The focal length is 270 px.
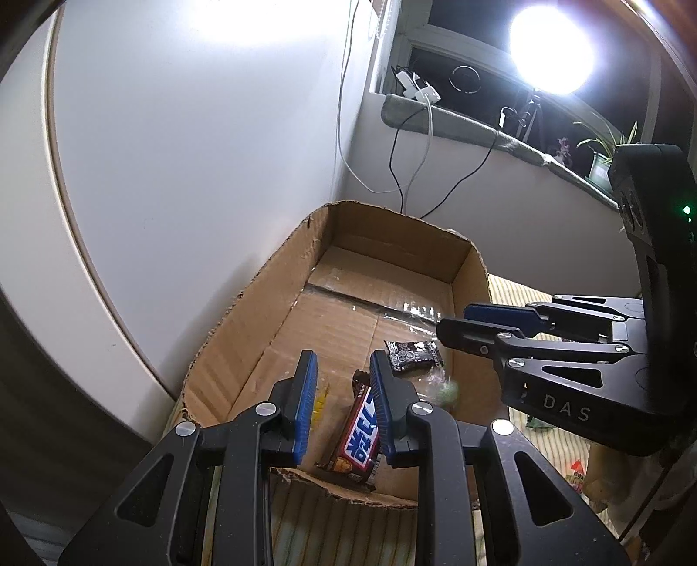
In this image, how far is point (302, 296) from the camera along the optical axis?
24.9cm

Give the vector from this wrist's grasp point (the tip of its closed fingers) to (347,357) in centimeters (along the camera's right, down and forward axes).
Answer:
(0.3, 2.0, 7.7)

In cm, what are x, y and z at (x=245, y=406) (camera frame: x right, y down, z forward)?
(-6.6, 8.0, 15.9)

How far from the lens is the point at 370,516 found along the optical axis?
0.120 meters

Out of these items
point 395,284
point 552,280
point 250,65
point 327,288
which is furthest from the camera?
point 552,280

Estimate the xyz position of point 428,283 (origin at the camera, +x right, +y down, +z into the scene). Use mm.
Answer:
(97, -6, 296)

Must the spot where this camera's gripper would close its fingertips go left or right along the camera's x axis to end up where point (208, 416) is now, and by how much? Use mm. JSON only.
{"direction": "left", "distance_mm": 76}

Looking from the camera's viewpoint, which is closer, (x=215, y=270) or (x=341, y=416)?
(x=341, y=416)

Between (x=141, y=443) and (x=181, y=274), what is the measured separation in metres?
0.115

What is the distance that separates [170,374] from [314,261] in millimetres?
175

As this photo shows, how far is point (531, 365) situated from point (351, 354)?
0.487ft

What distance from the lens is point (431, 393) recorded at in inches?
7.50

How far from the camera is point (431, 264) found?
297mm

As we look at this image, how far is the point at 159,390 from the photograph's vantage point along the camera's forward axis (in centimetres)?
13.7

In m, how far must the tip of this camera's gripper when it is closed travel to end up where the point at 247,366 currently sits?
0.080

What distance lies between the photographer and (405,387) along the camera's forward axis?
0.091 meters

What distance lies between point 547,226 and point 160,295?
813 millimetres

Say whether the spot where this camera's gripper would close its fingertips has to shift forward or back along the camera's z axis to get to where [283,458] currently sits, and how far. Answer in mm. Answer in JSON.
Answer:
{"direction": "back", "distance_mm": 67}

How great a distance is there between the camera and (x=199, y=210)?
0.151 metres

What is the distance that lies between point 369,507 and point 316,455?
1.97 inches

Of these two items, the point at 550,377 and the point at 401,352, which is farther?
the point at 401,352

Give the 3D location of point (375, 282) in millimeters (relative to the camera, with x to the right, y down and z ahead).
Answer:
(34, -6, 279)

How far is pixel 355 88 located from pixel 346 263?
0.386 m

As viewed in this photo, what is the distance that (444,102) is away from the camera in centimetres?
146.0

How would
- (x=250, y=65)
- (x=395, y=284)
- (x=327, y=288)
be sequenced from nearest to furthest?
(x=250, y=65) < (x=327, y=288) < (x=395, y=284)

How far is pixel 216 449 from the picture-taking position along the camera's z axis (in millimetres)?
61

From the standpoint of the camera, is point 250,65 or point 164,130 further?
point 250,65
